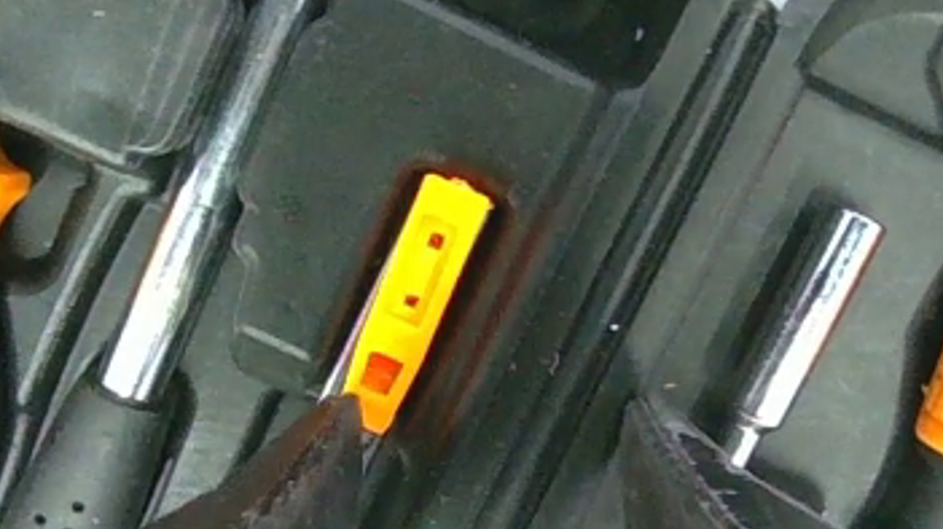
**If the thin metal shaft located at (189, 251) were pushed farther away from the gripper in the camera view, which side of the gripper would it end up on, right or left?**
Left.

**Which way should the wrist camera pan, right or left, to bring the thin metal shaft to the middle of the image?**
Left.

